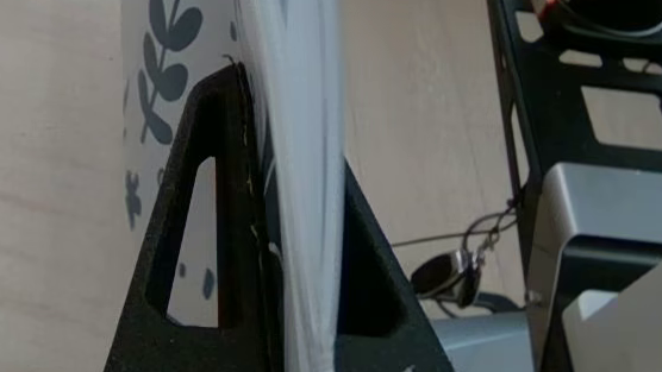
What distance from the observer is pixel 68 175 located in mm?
236

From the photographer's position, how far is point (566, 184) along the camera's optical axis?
0.514 metres

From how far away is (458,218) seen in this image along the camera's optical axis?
126.3 cm

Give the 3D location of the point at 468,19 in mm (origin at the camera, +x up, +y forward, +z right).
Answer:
(317, 1521, 251)

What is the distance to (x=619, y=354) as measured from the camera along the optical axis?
43.4cm

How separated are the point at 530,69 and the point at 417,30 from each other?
2.981 feet

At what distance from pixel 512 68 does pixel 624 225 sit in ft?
0.449

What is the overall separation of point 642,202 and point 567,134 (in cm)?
6.1

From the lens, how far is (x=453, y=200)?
128.0cm

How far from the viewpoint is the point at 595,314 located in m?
0.458

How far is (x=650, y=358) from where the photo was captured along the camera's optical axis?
412 millimetres

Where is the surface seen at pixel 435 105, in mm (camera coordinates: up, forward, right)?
(140, 1376, 169)

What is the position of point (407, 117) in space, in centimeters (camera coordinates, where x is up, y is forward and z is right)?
(11.7, 134.1, 12.1)

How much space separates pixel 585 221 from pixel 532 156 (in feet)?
0.187

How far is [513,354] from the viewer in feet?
2.728

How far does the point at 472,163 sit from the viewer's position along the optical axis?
133.4cm
